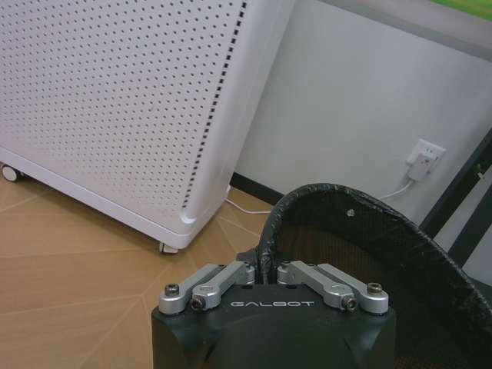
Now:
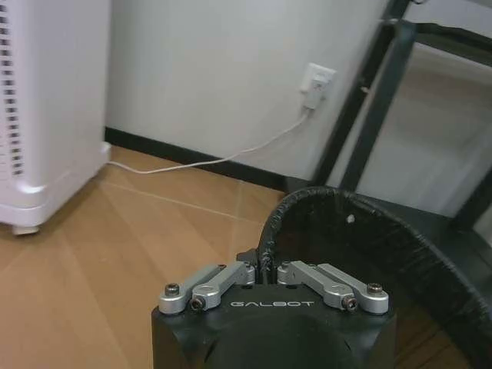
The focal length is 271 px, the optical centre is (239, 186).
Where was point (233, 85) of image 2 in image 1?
[344, 150]
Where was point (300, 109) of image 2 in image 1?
[404, 179]
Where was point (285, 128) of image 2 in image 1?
[385, 194]
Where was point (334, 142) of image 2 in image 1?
[435, 215]
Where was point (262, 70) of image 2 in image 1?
[374, 141]
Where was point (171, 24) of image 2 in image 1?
[302, 96]
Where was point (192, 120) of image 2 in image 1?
[300, 173]
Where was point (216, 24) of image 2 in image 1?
[340, 100]
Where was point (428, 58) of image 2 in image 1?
out of view
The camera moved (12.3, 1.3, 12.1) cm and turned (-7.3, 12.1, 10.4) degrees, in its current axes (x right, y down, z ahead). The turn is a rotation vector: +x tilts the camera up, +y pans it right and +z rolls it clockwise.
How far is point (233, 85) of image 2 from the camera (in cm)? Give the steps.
Same point in image 1: (344, 150)
Lens distortion: small
Without the rotation = (344, 150) rotated by (7.3, -12.1, -10.4) degrees = (274, 104)
Shift in x = 274 - 233 = 41 px
Pixels from centre = 274 - 239 = 35 px
Depth = (focal length * move right - pixels from centre * move ahead) / shift = (271 * 12.3 - 35 * 12.1) / 41 = (3333.3 - 423.5) / 41 = 2909.8 / 41 = 71.0 cm
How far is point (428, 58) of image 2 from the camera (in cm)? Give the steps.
Same point in image 1: out of view, so can't triangulate
Depth by eye: about 66.0 cm
